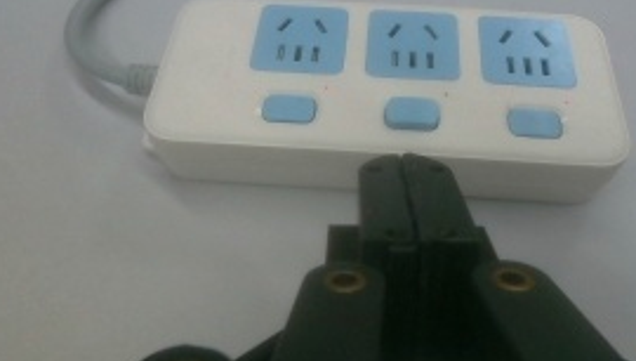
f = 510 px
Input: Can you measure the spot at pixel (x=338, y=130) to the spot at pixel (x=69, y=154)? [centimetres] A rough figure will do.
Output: approx 11 centimetres
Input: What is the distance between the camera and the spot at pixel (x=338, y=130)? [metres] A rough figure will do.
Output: Maybe 0.17 metres.
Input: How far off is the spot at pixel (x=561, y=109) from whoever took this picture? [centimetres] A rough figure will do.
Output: The spot at pixel (x=561, y=109) sits about 17 centimetres away.
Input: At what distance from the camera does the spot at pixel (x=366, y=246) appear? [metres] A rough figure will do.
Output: It's 0.08 metres away.
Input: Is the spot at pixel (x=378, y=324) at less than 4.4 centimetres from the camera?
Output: no
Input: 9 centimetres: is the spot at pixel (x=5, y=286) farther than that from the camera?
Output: yes
